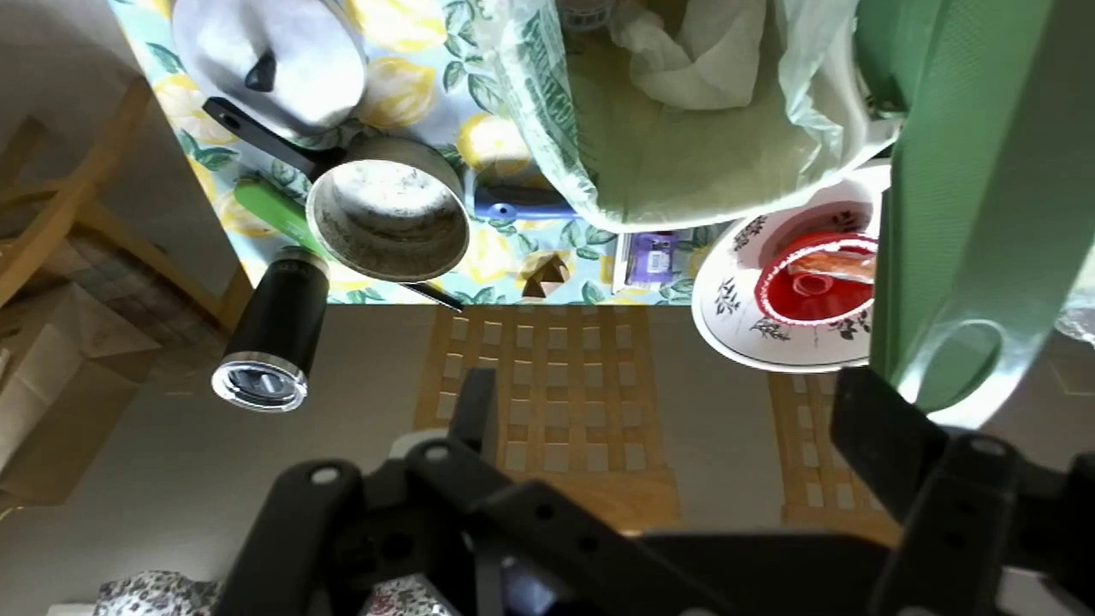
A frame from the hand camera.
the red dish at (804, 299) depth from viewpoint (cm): 74.2
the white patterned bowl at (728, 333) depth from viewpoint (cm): 77.6
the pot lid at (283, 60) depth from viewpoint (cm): 53.4
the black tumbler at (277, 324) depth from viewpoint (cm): 66.4
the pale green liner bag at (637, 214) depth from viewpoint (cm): 42.3
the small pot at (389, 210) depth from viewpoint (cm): 69.1
